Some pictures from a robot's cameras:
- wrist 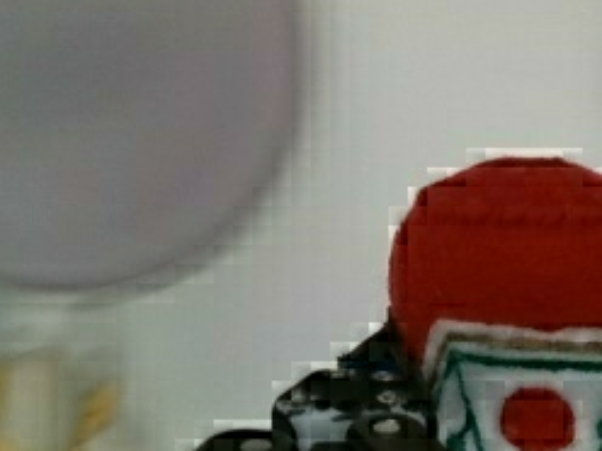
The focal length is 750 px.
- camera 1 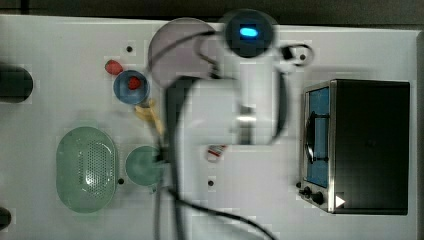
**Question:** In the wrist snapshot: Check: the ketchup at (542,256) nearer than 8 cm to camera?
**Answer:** no

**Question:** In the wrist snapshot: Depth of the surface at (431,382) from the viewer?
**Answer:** 13.6 cm

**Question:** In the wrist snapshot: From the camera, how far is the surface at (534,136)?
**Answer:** 39.1 cm

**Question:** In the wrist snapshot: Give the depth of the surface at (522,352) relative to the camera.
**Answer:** 13.7 cm

